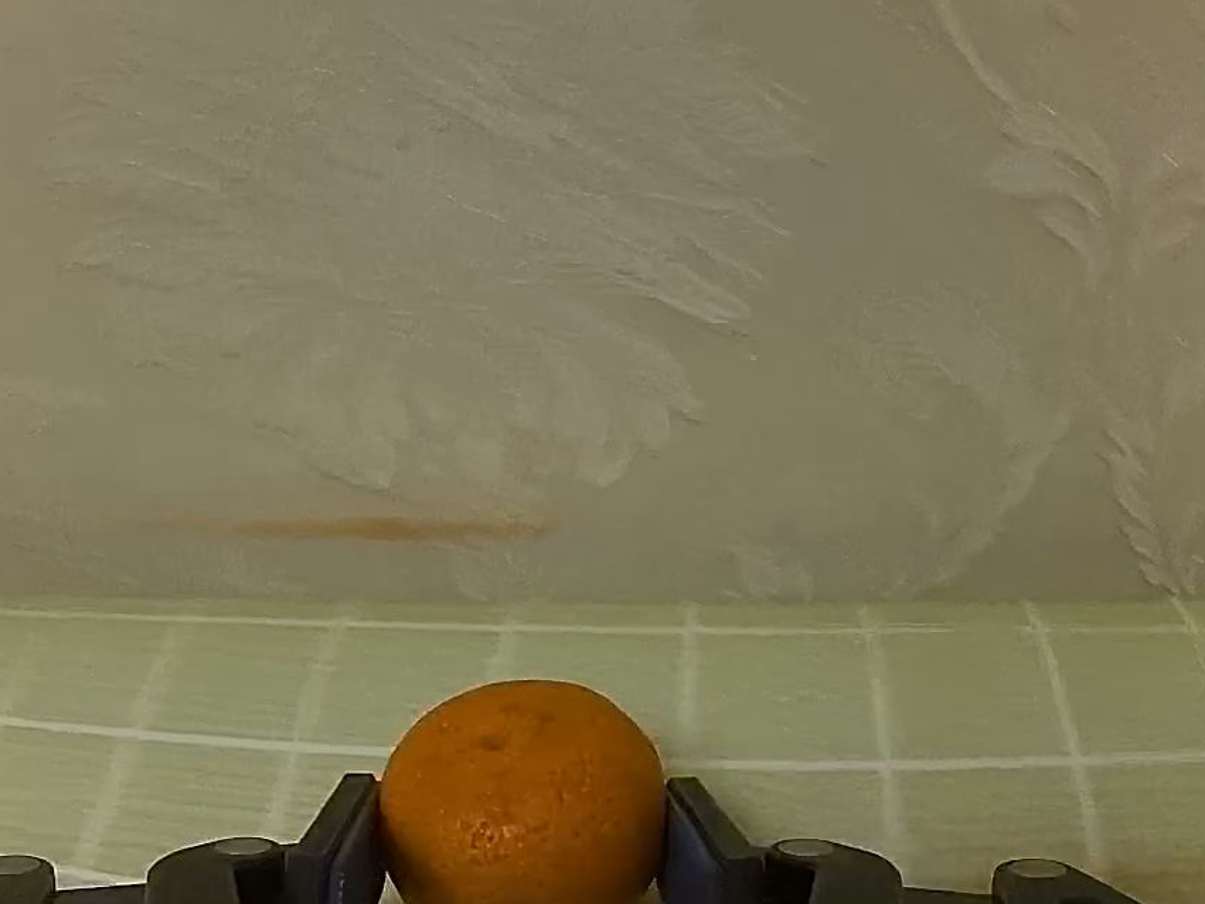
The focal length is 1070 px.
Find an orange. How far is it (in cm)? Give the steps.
Pixel: (520, 792)
Endpoints: (380, 816), (663, 816)
Size in pixels = 663 - 380 = 283 px
Real size ~ 3.4 cm
Depth = focal length * real size / size in pixels = 1070 * 3.4 / 283 = 12.9 cm
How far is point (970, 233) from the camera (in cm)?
17.8
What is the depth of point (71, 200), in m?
0.198
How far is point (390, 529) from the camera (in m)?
0.238
